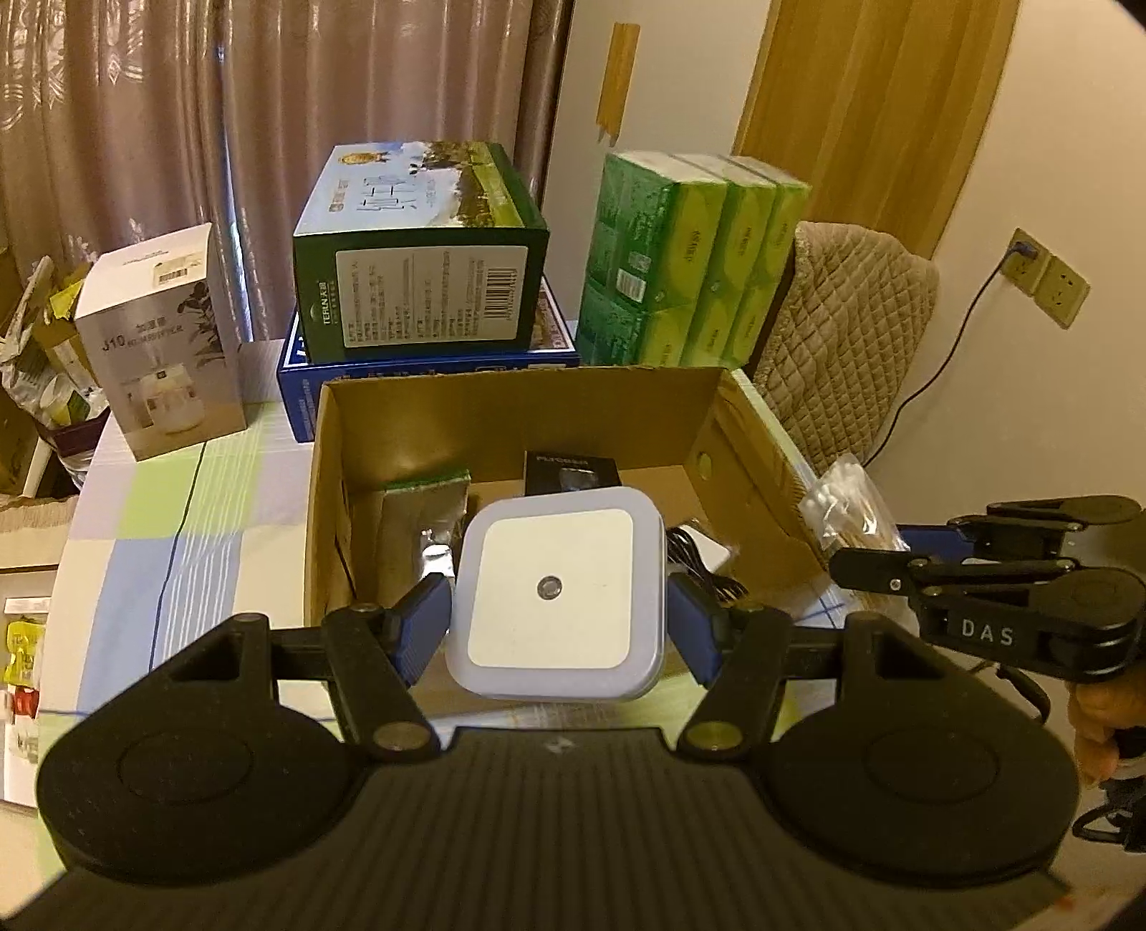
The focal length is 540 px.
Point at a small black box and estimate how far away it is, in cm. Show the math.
Location: (570, 470)
Edge pixels: (523, 473), (618, 473)
Size in the image = 618 - 523 = 95 px
Real size ≈ 8.1 cm
Depth = focal length · real size / size in the image = 540 · 8.1 / 95 = 46.0 cm
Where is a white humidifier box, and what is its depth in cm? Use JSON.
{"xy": [162, 344], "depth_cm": 36.2}
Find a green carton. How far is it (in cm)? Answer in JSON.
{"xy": [423, 266], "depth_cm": 38.5}
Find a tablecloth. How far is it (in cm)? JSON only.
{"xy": [180, 516], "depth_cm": 39.4}
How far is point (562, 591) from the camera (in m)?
0.145
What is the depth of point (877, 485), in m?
0.978
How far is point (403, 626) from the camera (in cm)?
10.7
